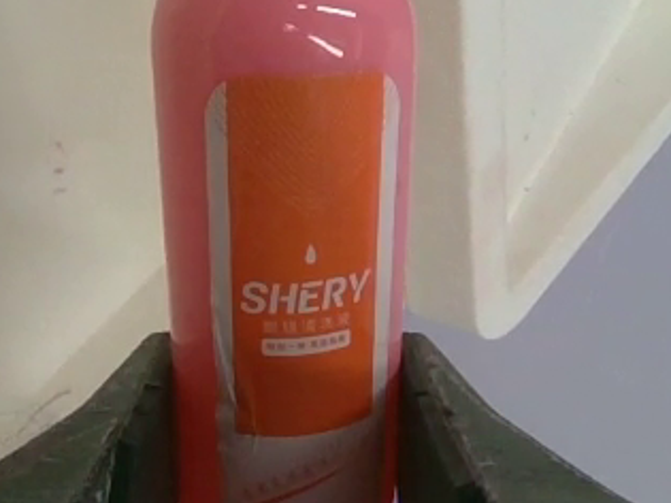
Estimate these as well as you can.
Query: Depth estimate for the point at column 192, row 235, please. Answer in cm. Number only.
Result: 10.8
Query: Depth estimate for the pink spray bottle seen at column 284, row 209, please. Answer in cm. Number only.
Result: 10.3
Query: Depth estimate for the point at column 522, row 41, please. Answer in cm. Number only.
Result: 23.0
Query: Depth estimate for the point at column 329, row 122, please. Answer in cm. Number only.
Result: 10.1
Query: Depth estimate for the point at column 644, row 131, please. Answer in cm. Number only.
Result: 29.6
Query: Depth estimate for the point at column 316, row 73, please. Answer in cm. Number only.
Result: 9.9
